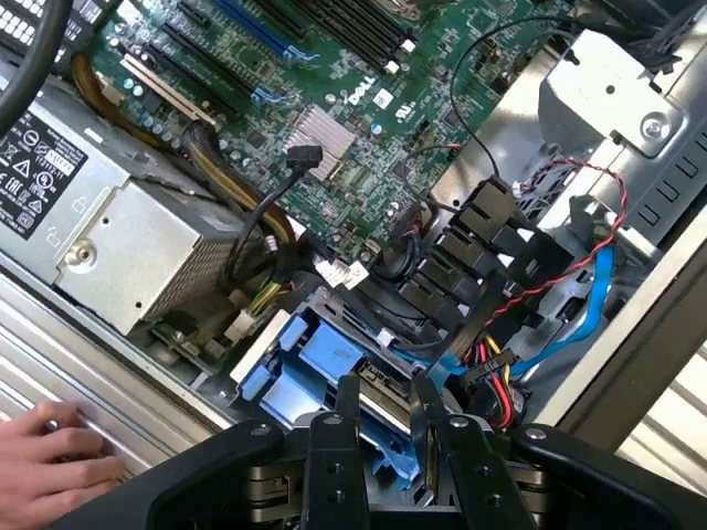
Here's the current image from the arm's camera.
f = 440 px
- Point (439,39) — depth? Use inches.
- around 13.7 in
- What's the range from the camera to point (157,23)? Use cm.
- around 34.2 cm
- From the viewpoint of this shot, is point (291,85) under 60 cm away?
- yes
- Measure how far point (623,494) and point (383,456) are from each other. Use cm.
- around 19.1 cm
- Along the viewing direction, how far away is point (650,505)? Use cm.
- around 7.9 cm
